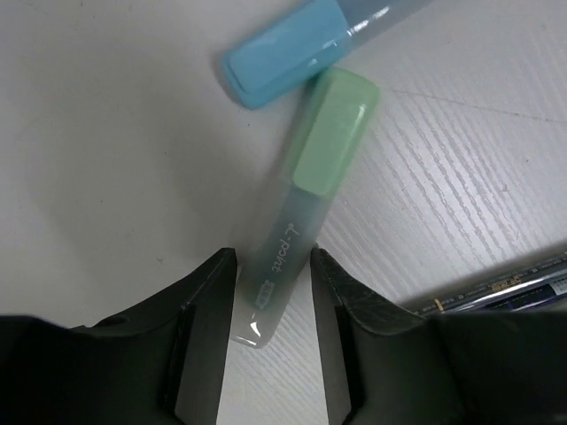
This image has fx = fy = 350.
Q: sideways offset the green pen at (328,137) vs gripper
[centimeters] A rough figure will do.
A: right 2 centimeters
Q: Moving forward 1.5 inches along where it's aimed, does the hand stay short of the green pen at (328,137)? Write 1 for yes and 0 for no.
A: 0
